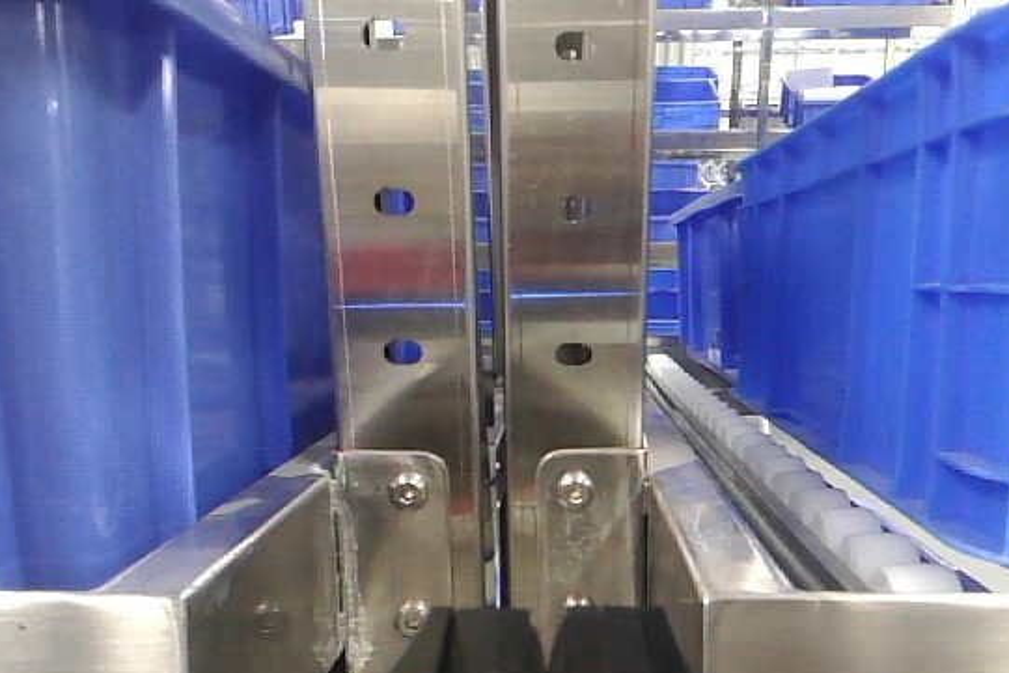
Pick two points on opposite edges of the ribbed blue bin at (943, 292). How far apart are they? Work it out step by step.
Actual size ≈ 15.0 cm
Edges: (943, 38), (943, 537)
Size in pixels = 537 − 38 = 499 px
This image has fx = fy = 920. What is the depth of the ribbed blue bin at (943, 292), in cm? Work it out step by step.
Depth = focal length × actual size ÷ size in pixels = 920 × 15.0 ÷ 499 = 27.7 cm
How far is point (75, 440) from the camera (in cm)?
24.3
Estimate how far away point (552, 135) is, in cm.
28.5
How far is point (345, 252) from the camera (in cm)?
28.5
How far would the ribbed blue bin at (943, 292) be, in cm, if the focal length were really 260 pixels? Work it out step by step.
Depth = focal length × actual size ÷ size in pixels = 260 × 15.0 ÷ 499 = 7.8 cm
